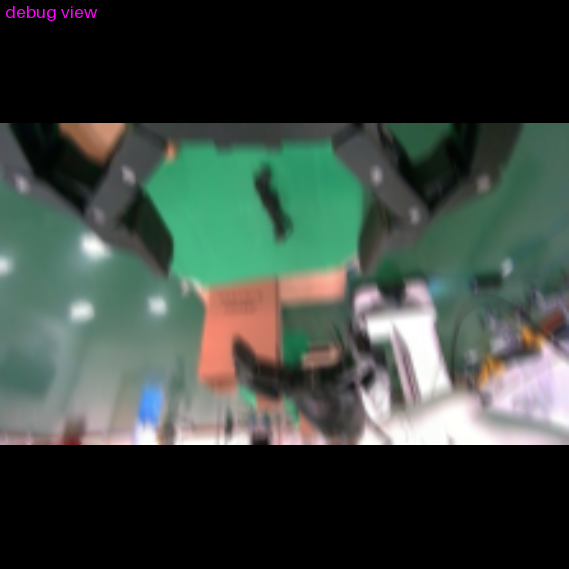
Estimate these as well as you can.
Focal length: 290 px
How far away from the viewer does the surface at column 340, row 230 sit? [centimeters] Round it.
79cm.
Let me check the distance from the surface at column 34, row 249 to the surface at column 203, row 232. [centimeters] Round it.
136cm.
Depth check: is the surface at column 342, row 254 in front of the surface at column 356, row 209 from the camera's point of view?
No.
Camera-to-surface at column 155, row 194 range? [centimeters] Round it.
66cm.
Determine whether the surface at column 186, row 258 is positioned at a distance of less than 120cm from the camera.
Yes.
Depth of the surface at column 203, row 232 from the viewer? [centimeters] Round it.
76cm.
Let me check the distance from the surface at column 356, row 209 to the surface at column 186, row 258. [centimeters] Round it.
49cm.
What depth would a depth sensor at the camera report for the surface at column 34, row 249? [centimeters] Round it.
154cm.
